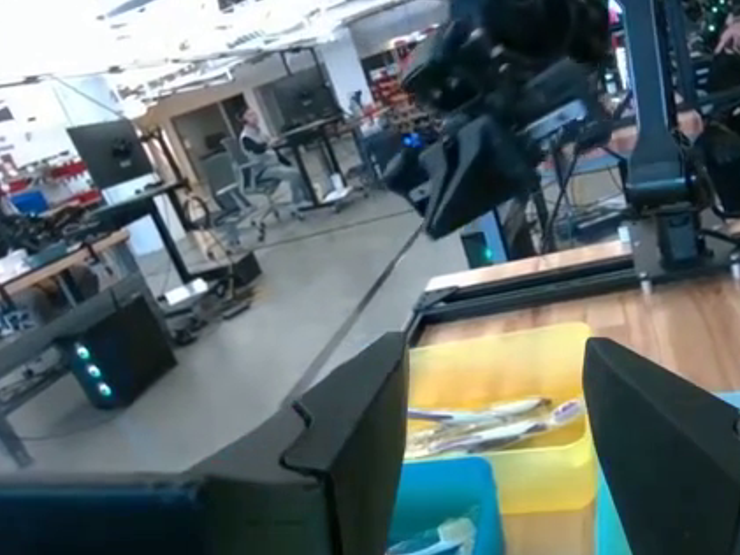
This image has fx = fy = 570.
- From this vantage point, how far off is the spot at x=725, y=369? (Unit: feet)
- 1.6 ft.
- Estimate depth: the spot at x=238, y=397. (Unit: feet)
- 9.8 ft.
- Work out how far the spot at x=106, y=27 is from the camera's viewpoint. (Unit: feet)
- 16.1 ft.
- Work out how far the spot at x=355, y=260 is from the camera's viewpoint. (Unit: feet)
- 14.8 ft.
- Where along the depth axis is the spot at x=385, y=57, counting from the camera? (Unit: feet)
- 17.6 ft.
